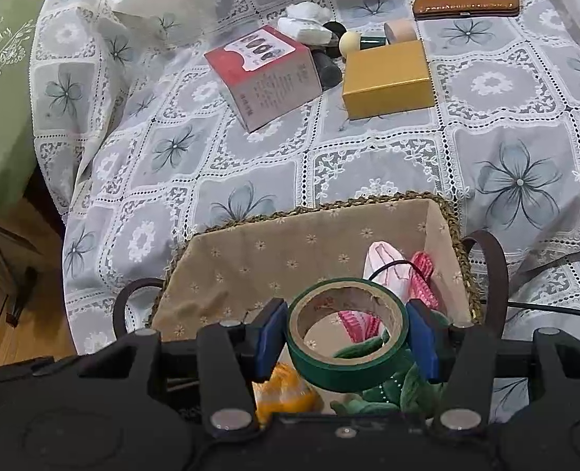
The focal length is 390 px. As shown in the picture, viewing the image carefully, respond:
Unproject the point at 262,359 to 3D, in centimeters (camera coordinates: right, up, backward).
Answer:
(-0.9, -3.6, -11.1)

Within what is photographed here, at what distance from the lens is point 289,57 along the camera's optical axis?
385 mm

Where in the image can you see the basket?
(307,244)

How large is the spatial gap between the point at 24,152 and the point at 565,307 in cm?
64.3

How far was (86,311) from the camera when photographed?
43.9cm

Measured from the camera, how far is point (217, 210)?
36.4cm

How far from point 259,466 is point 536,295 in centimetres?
30.3

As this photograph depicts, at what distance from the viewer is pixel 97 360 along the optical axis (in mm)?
85

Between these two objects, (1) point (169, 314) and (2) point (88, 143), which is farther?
(2) point (88, 143)

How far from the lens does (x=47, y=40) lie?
0.499 meters

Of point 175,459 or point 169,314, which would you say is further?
point 169,314

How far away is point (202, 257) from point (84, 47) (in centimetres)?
44.8

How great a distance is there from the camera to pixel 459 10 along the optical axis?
16.75 inches

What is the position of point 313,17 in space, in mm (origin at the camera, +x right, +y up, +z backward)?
(26, 306, -491)

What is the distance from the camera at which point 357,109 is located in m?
0.361

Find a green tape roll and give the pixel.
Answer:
(347, 351)

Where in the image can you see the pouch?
[282, 394]

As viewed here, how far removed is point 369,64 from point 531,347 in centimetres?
34.9

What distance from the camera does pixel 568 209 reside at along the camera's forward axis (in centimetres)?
24.3

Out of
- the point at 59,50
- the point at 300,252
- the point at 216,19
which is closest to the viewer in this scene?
the point at 300,252
